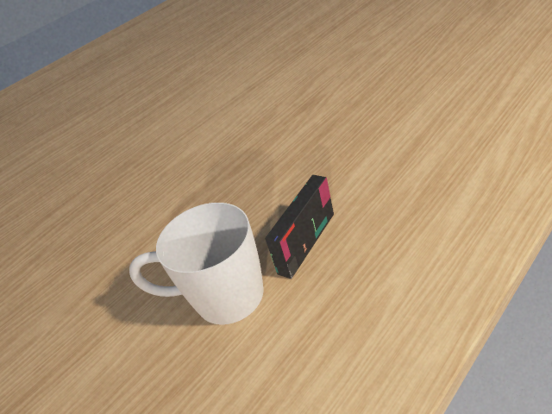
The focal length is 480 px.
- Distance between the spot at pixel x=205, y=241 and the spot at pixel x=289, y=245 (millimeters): 86
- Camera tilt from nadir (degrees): 50
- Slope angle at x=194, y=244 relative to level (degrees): 85
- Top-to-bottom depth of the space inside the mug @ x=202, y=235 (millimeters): 83
